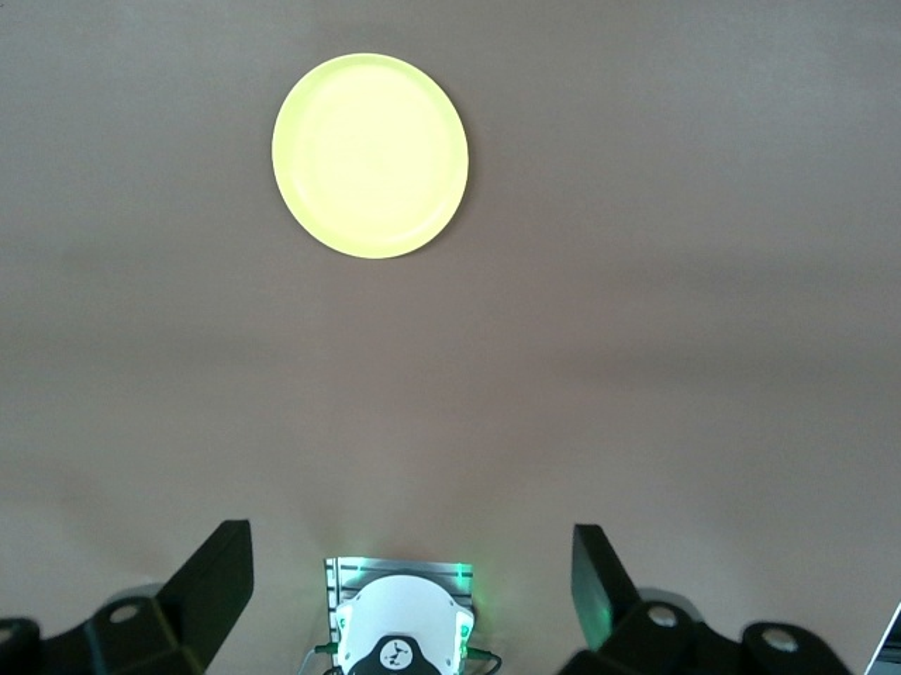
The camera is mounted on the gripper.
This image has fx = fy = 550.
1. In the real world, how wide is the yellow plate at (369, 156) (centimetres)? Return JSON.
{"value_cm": 18.7}
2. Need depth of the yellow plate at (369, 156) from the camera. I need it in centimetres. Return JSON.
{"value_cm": 52.4}
